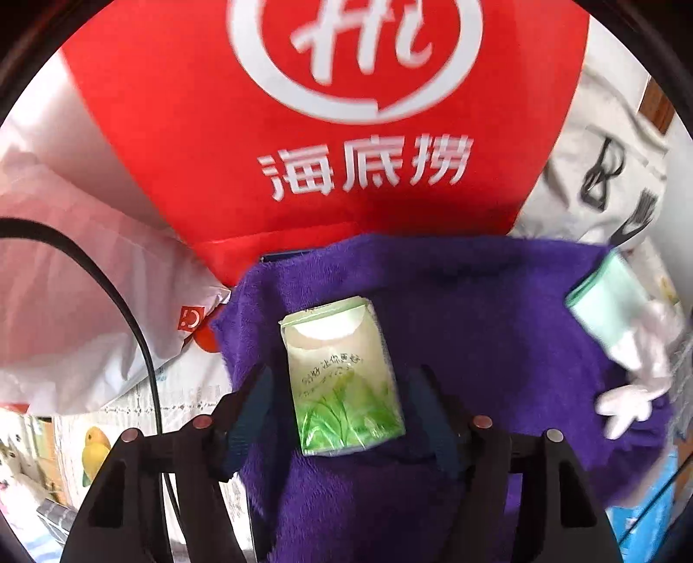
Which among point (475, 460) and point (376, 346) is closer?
point (475, 460)

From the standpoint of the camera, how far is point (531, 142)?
0.093 metres

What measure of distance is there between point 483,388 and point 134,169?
0.225 meters

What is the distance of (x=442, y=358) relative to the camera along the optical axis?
0.500 ft

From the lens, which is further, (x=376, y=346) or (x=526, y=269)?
(x=526, y=269)

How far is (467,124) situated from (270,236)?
0.387ft

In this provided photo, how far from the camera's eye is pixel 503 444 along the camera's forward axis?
0.061m

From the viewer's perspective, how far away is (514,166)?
10.8cm

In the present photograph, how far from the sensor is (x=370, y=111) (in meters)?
0.082

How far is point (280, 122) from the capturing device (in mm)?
82

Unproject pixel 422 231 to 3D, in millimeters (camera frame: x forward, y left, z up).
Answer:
(155, -49, 42)

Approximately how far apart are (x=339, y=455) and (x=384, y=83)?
0.550 feet

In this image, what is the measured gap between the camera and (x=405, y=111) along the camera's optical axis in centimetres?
8.2

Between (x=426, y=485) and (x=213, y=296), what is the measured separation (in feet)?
0.612

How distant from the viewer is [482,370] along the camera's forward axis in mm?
148

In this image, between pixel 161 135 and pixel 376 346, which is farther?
pixel 376 346

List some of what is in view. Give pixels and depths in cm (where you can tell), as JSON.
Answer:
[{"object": "translucent plastic bag", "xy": [87, 282]}, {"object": "purple towel", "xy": [477, 329], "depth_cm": 15.9}, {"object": "green tissue pack", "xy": [342, 377], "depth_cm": 12.6}, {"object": "red paper bag", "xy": [329, 121], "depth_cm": 8.5}]

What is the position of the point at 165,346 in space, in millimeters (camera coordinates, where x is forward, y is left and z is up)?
(151, 121, -31)
